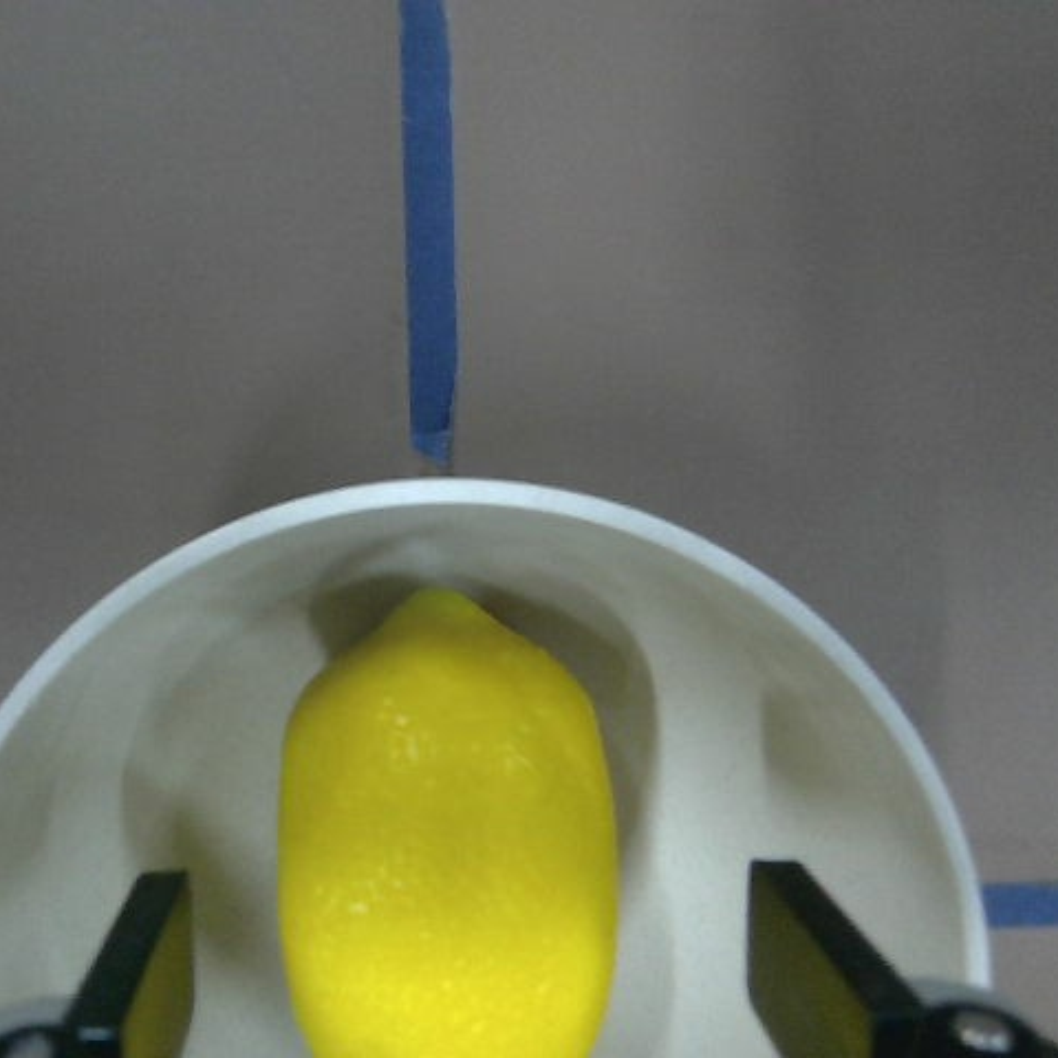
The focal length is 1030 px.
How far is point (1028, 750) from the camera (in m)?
0.211
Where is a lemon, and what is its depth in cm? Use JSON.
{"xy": [450, 880], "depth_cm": 15.9}
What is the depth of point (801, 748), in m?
0.178
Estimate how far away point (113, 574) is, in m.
0.211
